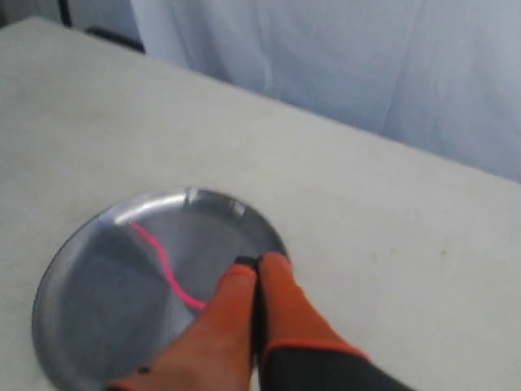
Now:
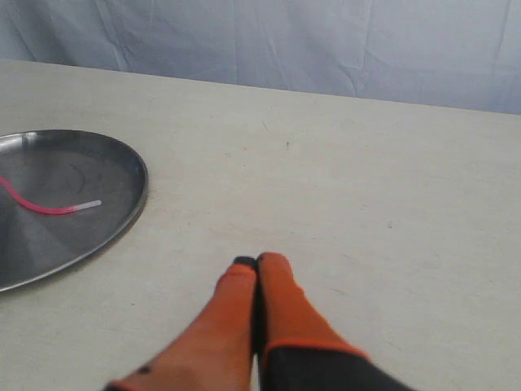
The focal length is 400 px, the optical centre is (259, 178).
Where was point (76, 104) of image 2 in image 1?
[227, 144]
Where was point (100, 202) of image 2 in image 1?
hidden
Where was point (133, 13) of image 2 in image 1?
[292, 28]
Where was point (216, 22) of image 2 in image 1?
[380, 55]
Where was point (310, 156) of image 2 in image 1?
[470, 282]
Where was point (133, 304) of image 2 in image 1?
out of view
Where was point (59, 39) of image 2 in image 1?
[213, 37]
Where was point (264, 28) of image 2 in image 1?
[436, 74]
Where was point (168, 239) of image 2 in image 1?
hidden
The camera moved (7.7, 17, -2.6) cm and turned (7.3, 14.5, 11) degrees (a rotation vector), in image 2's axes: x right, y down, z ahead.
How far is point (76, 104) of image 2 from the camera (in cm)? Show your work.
Match in image 1: (227, 144)
Lens distortion: small
Without the rotation = (227, 144) rotated by (-7.3, -14.5, -11) degrees = (120, 212)
Parallax in y = 212 - 104 = 108 px
Pixels from centre = 212 - 178 = 34 px
Depth = (focal length * move down - pixels from centre * move ahead) / parallax = (400 * 17 - 34 * (-2.6)) / 108 = (6800 - (-88.4)) / 108 = 6888.4 / 108 = 63.8 cm
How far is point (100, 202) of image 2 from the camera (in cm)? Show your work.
Match in image 1: hidden, so can't triangulate
Depth by eye ≈ 42.9 cm
